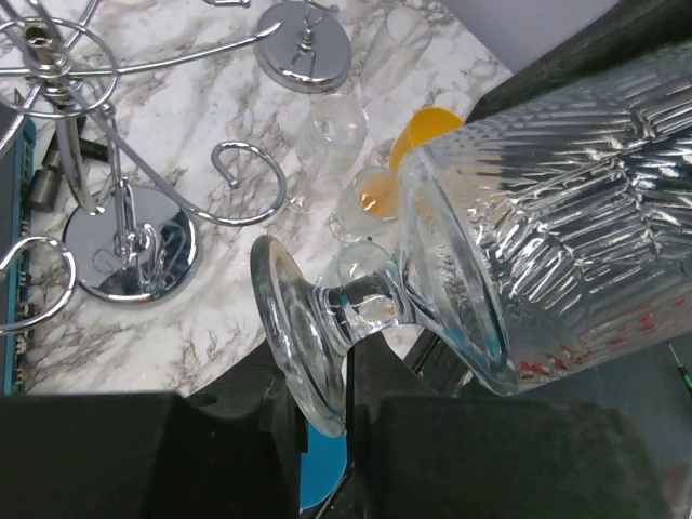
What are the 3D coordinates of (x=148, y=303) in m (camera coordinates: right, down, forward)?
(-0.231, 0.044, 0.484)

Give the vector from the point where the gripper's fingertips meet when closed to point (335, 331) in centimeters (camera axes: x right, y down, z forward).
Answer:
(0.3, -0.3, -4.7)

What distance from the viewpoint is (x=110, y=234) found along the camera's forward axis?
1.604ft

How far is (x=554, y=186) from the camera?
0.08 metres

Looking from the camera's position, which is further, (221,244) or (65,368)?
(221,244)

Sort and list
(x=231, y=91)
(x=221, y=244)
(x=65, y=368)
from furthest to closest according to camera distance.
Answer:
(x=231, y=91), (x=221, y=244), (x=65, y=368)

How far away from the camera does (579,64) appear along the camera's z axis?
0.11 meters

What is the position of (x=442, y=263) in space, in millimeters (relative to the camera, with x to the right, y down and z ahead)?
(20, 0, 92)

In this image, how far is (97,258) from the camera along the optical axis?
47.8 cm

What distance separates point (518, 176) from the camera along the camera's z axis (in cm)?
8.5

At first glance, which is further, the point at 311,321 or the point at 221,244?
the point at 221,244

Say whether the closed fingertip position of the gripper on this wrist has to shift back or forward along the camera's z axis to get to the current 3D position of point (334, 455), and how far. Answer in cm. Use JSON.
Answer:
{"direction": "forward", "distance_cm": 21.7}

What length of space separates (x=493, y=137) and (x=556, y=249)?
3.0 cm

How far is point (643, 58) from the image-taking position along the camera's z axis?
10.3cm

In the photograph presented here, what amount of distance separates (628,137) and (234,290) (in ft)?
1.58

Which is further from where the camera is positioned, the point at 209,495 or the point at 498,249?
the point at 498,249

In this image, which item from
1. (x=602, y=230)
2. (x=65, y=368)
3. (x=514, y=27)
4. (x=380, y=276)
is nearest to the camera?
(x=602, y=230)

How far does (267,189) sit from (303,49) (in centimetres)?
22.4

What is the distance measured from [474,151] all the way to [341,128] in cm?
35.7

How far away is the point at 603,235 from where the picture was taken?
0.08 metres

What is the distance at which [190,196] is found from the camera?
530mm

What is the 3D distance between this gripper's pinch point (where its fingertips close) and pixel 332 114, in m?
0.33

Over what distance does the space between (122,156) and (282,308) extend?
51.9 centimetres

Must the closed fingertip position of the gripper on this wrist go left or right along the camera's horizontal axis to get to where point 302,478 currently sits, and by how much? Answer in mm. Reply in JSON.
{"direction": "left", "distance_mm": 35}

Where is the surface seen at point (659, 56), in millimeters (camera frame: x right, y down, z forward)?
(73, -49, 99)

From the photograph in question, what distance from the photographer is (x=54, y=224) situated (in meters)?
0.47

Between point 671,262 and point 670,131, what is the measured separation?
27 mm
